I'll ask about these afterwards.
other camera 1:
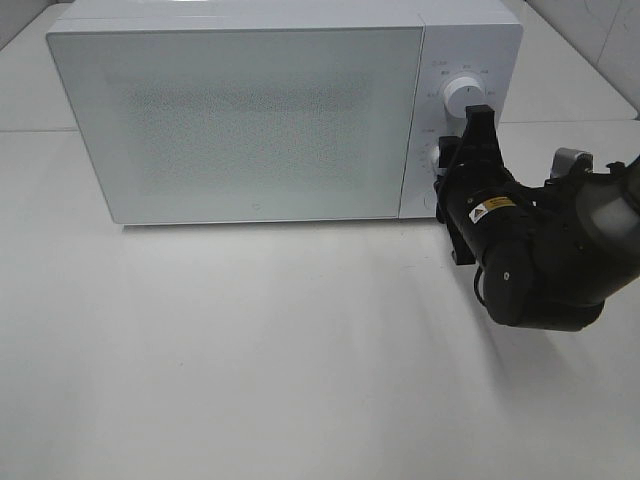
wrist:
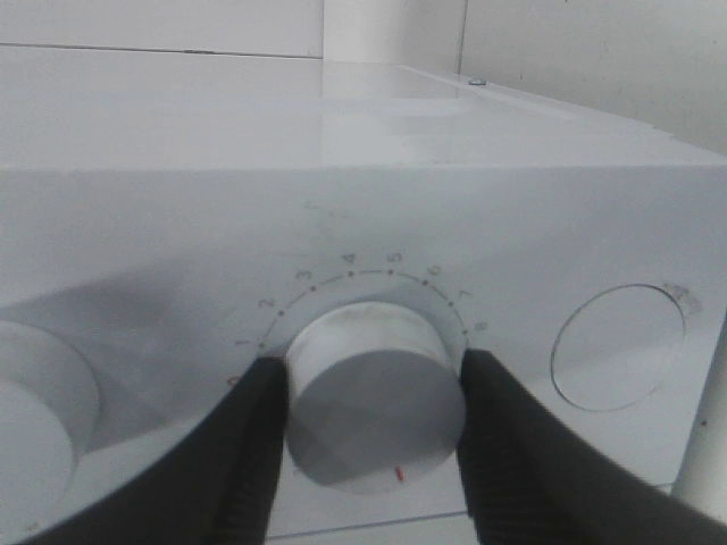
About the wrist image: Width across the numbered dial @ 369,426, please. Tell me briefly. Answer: About 32 mm across.
